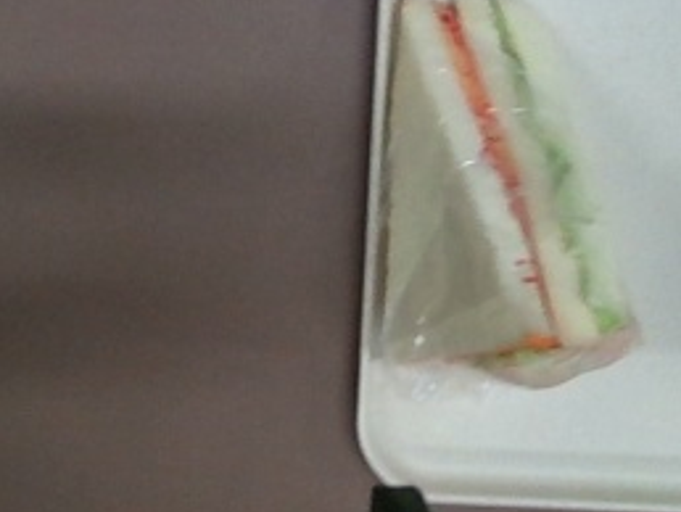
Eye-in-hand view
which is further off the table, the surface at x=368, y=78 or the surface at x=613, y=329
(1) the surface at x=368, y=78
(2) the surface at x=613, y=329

2

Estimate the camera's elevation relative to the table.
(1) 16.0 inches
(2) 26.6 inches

1

